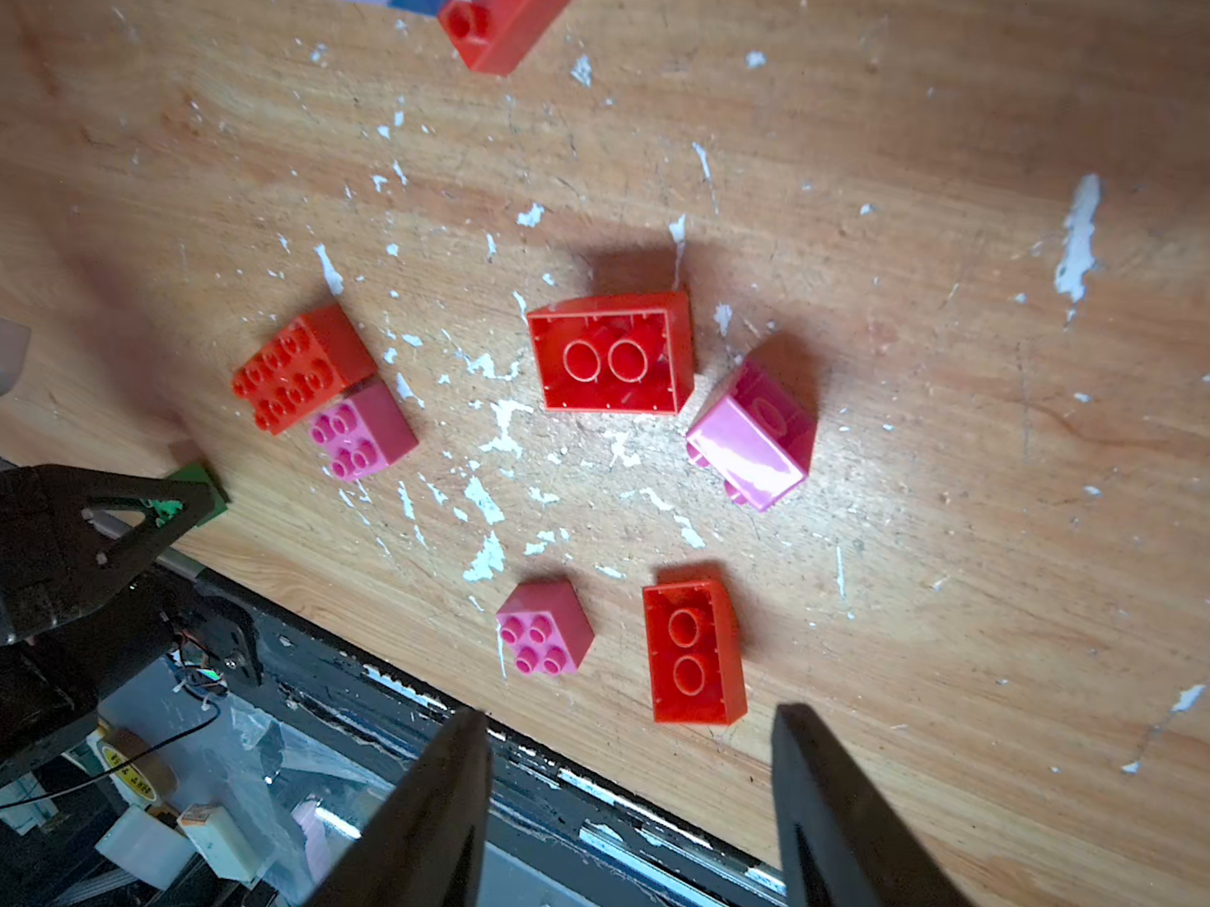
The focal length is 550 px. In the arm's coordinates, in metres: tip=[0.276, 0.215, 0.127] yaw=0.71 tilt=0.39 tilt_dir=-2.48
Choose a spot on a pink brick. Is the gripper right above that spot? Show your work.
Pink brick: at (363, 436)
Going straight down, the gripper lands at: (739, 489)
Gap right in the picture ≈ -0.163 m
Gap up in the picture ≈ -0.021 m, after correcting for the viewing angle (in raw pixels, the point is above the landing spot)
Picture right, in the arm's axes = (cos(yaw), sin(yaw)) = (cos(0.71), sin(0.71)) = (0.758, 0.652)
Picture up, in the arm's axes = (-sin(yaw), cos(yaw)) = (-0.652, 0.758)
Move = gap right * picture right + gap up * picture up = -0.163 * (0.758, 0.652) + (-0.021) * (-0.652, 0.758) = (-0.110, -0.122) m
Target = tip + move = (0.276, 0.215) + (-0.110, -0.122) = (0.166, 0.093) m
Length of the move = sqrt((-0.110)^2 + (-0.122)^2) = 0.164 m
Lined up (within 0.02 m)? 0.164 >= 0.02, so no
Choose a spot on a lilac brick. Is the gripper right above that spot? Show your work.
Lilac brick: at (754, 436)
Going straight down, the gripper lands at: (739, 489)
Gap right in the picture ≈ 0.003 m
Gap up in the picture ≈ 0.017 m
Picture right, in the arm's axes = (cos(yaw), sin(yaw)) = (cos(0.71), sin(0.71)) = (0.758, 0.652)
Picture up, in the arm's axes = (-sin(yaw), cos(yaw)) = (-0.652, 0.758)
Move = gap right * picture right + gap up * picture up = 0.003 * (0.758, 0.652) + 0.017 * (-0.652, 0.758) = (-0.009, 0.015) m
Target = tip + move = (0.276, 0.215) + (-0.009, 0.015) = (0.267, 0.230) m
Length of the move = sqrt((-0.009)^2 + 0.015^2) = 0.017 m
Lined up (within 0.02 m)? 0.017 < 0.02, so yes
